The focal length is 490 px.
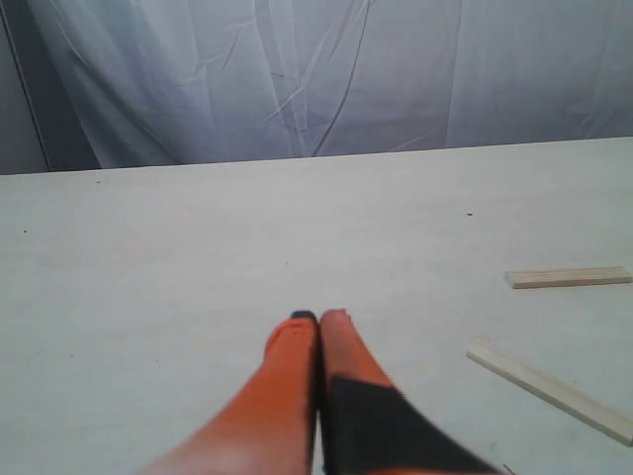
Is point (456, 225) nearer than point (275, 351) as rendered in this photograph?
No

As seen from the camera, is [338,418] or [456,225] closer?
[338,418]

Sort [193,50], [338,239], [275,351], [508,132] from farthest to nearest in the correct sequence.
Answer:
[508,132] → [193,50] → [338,239] → [275,351]

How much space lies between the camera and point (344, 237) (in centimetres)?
51.3

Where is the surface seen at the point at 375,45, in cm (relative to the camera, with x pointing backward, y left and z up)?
(-75.3, -9.2, 26.3)

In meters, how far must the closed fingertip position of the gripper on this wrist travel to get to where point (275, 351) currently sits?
0.028

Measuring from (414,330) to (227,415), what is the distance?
334 mm

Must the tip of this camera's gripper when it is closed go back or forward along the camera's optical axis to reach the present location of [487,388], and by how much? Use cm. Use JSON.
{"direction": "forward", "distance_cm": 21.8}

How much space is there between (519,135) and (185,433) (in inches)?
30.02

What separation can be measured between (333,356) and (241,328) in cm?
31.2

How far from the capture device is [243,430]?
0.224ft

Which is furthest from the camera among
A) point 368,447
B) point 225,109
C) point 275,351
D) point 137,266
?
point 225,109

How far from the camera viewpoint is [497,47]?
2.548ft

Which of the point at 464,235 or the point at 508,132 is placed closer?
the point at 464,235

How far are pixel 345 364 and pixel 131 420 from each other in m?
0.280

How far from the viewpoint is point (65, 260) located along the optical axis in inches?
18.62

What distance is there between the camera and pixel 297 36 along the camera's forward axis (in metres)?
0.735

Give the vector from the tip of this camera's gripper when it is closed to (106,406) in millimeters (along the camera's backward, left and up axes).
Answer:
(-207, 140, -94)

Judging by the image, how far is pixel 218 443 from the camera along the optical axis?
65 millimetres

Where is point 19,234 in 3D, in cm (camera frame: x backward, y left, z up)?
(-51.4, 30.9, -1.9)

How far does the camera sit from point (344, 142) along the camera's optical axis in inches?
32.84

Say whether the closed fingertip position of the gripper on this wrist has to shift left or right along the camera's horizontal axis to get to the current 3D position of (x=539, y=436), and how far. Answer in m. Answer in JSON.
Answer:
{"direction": "right", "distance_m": 0.137}

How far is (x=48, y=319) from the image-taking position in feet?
1.312

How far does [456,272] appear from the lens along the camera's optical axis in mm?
457

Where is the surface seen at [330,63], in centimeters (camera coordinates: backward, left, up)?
(-76.2, -2.4, 23.7)

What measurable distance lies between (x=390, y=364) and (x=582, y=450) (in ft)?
0.415

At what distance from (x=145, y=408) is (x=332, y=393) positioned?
0.285m
